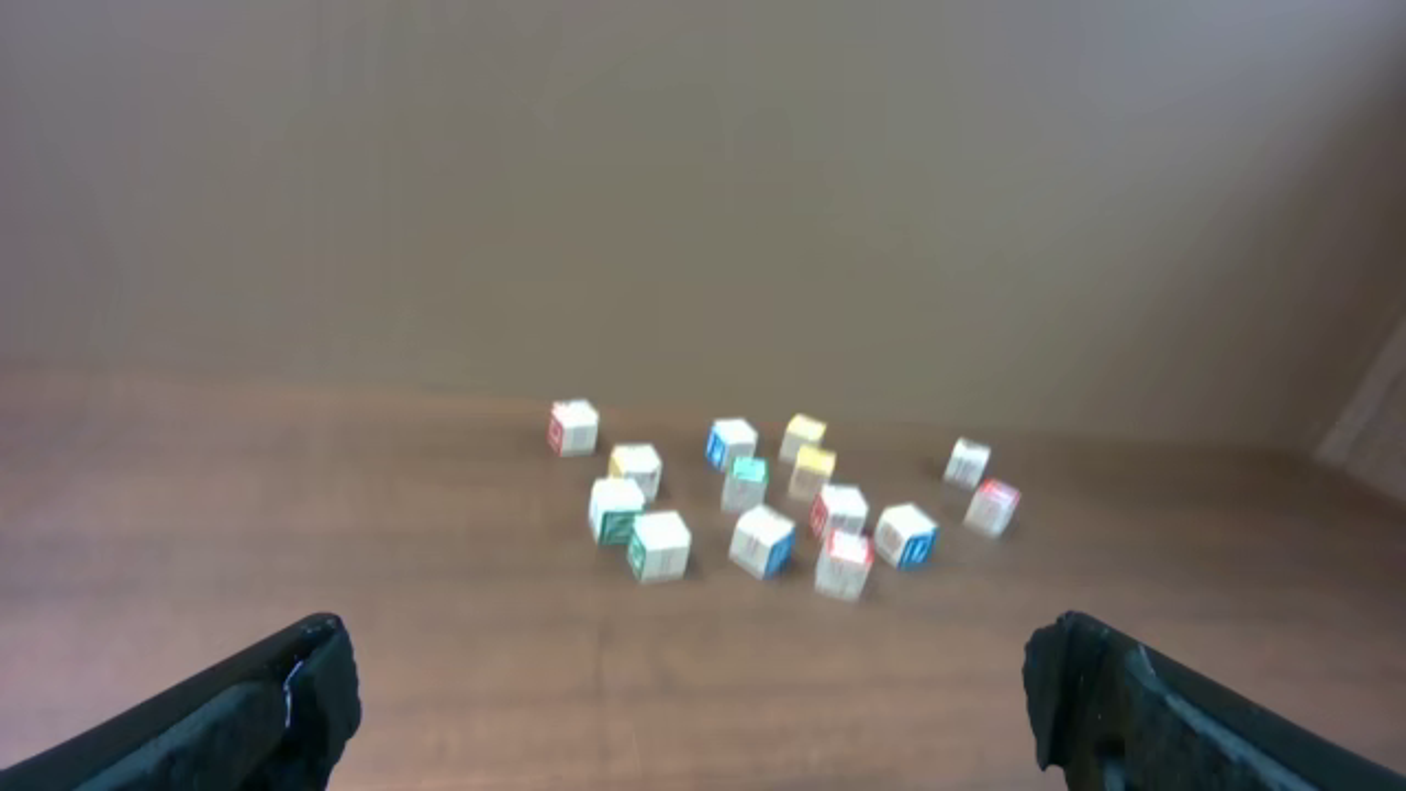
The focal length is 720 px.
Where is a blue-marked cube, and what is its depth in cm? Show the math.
Position in the image: (906, 535)
Edges: (880, 523), (933, 550)
Size in pixels = √((933 - 880)² + (550 - 523)²) = 59 px
Physical size ≈ 4.4 cm
Depth = focal length · physical size / size in pixels = 720 · 4.4 / 59 = 53.7 cm
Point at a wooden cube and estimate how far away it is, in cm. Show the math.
Position in the image: (763, 537)
Edges: (747, 570), (776, 513)
Size in pixels = √((776 - 747)² + (570 - 513)²) = 64 px
Physical size ≈ 4.3 cm
Depth = focal length · physical size / size in pixels = 720 · 4.3 / 64 = 48.4 cm
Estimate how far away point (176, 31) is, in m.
0.47
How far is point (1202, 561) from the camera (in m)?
0.61
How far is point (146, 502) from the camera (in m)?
0.43
